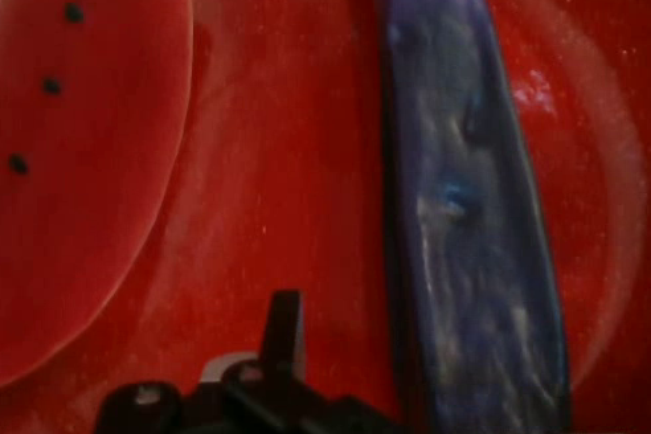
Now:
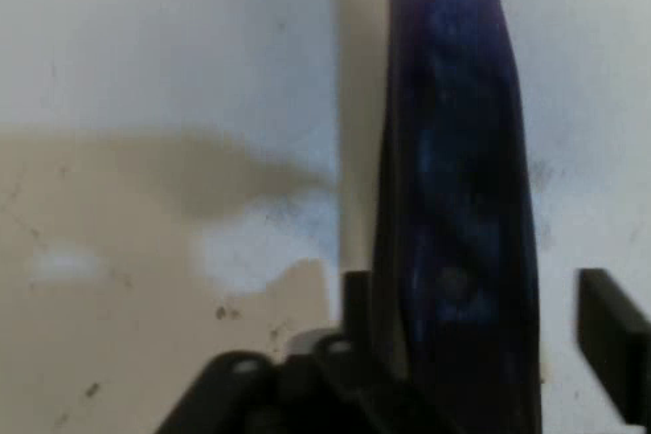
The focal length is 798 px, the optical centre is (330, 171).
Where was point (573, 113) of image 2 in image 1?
out of view
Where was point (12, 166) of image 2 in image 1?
out of view
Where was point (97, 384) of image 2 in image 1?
out of view
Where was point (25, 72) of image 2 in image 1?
out of view
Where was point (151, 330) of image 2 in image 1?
out of view
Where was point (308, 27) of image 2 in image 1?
out of view
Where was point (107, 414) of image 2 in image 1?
out of view
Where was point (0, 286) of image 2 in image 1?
out of view
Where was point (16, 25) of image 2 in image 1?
out of view
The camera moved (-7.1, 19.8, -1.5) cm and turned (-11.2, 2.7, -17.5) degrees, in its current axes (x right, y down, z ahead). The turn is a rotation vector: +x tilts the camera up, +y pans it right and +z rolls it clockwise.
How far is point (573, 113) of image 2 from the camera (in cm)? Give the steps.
Same point in image 1: out of view, so can't triangulate
Depth by eye ≈ 24.2 cm
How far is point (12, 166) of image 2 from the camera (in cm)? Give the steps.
Same point in image 1: out of view, so can't triangulate
Depth by eye ≈ 22.4 cm
